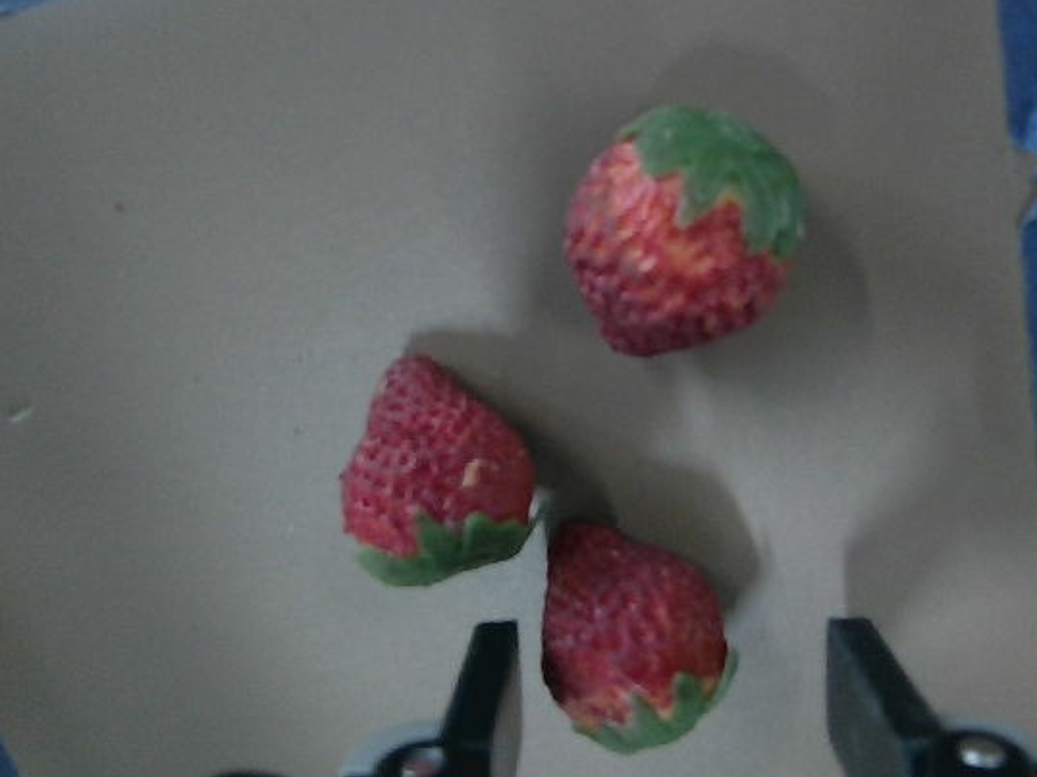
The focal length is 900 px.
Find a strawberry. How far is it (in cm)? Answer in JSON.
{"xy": [685, 216], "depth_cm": 11.4}
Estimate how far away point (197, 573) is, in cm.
17.8
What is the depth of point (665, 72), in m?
0.13
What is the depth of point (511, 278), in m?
0.15
